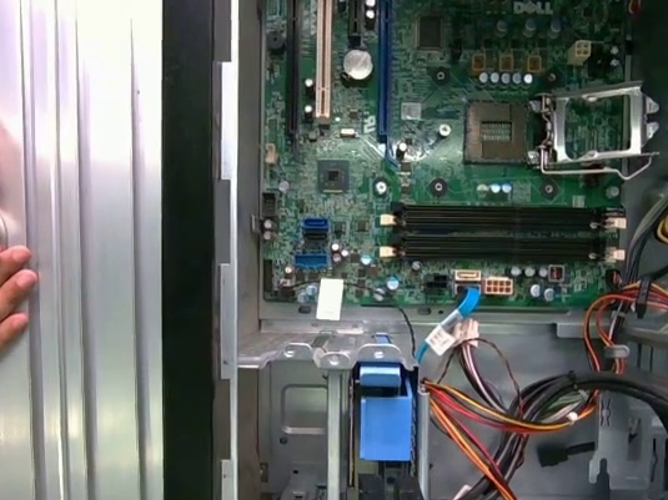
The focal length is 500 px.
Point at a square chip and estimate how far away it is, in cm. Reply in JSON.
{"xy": [493, 124], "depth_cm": 33.2}
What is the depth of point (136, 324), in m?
0.360
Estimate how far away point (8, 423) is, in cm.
36.4
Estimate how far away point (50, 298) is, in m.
0.360
